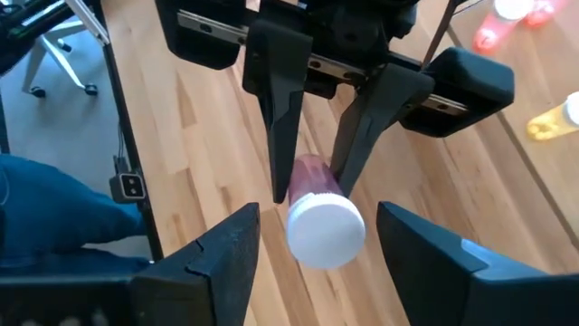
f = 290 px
1. Tell me which way, left or right, the TCP should go for the yellow bottle at [547, 122].
A. left B. right
B
2. Tell me which way, left or right, the TCP should go for the red bottle at [493, 33].
A. right B. left
A
3. To aim at the white cap at [327, 232], where should the TCP go, across and up or down?
Right 0.1 centimeters and down 0.6 centimeters
4. What distance along the pointing axis separates the jaws from the red bottle at [493, 33]?
A. 34.0 centimeters B. 19.4 centimeters
B
